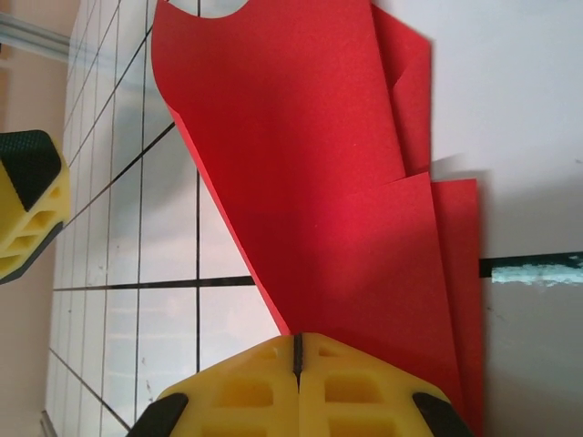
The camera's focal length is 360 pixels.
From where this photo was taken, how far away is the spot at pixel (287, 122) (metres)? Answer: around 0.114m
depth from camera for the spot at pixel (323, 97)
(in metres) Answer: around 0.105m
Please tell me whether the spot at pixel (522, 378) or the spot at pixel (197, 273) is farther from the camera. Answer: the spot at pixel (197, 273)
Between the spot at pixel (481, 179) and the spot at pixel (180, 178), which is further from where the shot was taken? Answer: the spot at pixel (180, 178)
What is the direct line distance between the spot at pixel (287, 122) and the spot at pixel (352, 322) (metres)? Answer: around 0.064m
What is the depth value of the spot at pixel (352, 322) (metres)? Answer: around 0.093m
